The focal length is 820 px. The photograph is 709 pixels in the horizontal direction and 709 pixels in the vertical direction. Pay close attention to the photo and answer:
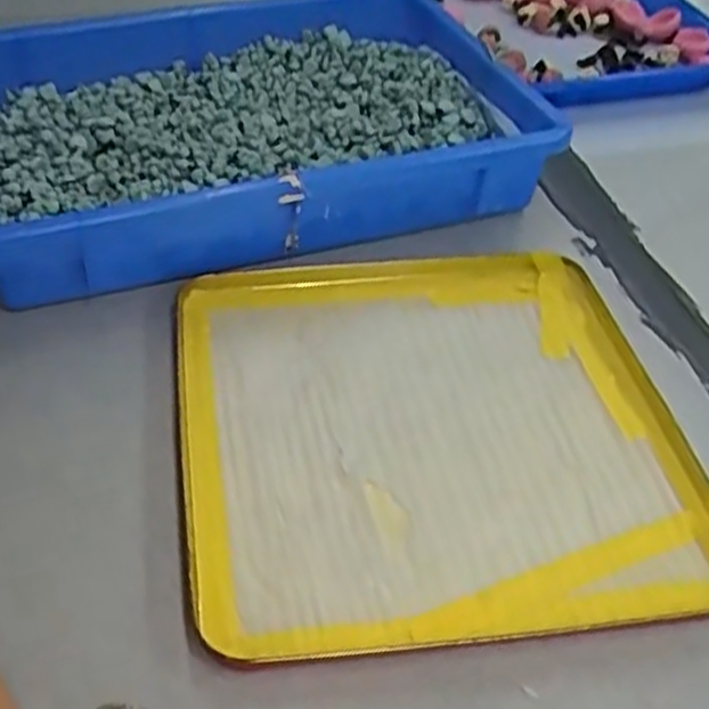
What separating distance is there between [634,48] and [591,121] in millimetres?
117

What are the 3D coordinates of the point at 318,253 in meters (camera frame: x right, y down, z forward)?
(-0.023, -0.063, 0.522)

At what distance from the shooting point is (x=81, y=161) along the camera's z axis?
53.3 centimetres

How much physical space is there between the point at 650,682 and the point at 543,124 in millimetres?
339

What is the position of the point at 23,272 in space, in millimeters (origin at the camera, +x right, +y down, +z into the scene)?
(-183, -45, 448)

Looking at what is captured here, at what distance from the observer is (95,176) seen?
0.53 metres

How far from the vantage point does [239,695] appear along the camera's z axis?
1.028 feet

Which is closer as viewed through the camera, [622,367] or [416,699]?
[416,699]

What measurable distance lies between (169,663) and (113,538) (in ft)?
0.22

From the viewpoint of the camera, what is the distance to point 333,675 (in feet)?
1.05

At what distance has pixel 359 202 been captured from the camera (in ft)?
1.63

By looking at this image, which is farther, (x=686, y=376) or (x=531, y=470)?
(x=686, y=376)

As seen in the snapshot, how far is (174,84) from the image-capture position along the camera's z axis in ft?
2.00

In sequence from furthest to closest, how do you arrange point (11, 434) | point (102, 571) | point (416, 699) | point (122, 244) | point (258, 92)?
point (258, 92) > point (122, 244) > point (11, 434) > point (102, 571) > point (416, 699)

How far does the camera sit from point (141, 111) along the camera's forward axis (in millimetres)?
576

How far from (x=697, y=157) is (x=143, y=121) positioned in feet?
1.32

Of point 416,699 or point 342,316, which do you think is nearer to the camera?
point 416,699

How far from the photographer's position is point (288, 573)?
344 millimetres

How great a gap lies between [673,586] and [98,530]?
254mm

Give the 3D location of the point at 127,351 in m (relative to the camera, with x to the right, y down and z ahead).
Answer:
(-0.123, -0.002, 0.438)

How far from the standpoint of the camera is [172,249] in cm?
46.7

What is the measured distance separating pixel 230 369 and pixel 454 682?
19.7 cm

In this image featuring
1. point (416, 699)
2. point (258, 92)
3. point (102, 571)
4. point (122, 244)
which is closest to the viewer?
point (416, 699)
